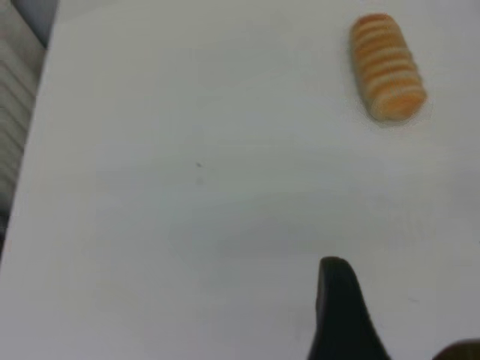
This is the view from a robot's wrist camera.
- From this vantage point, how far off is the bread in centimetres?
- ~51.5 cm
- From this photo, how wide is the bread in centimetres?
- ~6.6 cm
